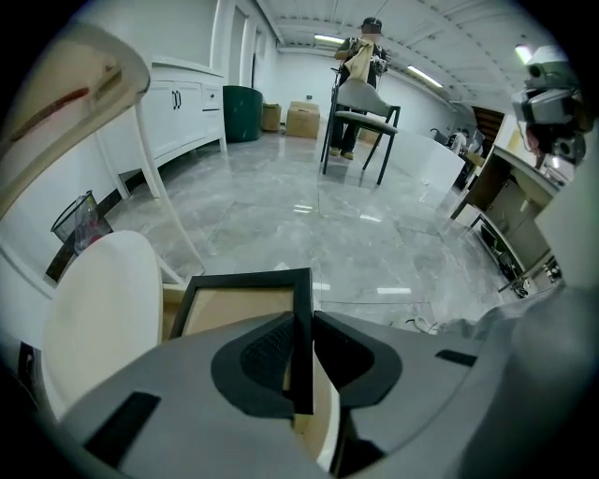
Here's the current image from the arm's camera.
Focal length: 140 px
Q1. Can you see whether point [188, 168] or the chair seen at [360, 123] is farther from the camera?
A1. point [188, 168]

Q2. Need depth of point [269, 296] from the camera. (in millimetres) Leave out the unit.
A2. 125

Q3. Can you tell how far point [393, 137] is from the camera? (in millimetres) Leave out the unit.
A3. 782

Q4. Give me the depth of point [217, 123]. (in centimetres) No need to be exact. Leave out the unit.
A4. 96

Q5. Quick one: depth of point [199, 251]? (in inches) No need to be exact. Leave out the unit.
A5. 16

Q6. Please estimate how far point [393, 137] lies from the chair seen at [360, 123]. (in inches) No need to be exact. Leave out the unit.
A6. 12

